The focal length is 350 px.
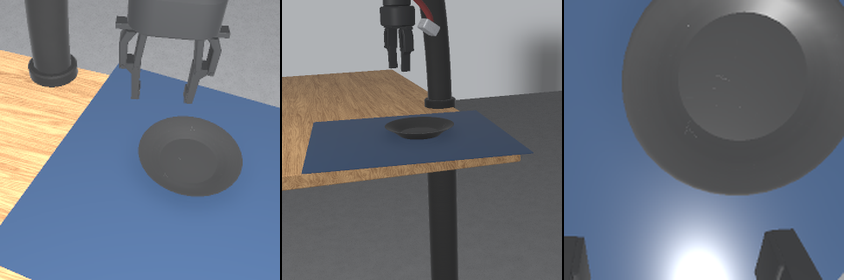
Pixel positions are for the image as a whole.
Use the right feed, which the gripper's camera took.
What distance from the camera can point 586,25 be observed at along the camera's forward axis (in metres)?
0.20

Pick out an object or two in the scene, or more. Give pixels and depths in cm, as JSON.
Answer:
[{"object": "plate", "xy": [741, 75], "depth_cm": 22.3}]

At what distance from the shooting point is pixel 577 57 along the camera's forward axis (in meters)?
0.20

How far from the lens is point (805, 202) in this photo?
28.3 cm

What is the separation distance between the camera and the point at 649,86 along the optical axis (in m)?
0.21

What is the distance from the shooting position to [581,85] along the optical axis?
21.4 centimetres

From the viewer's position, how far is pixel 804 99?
0.24 m
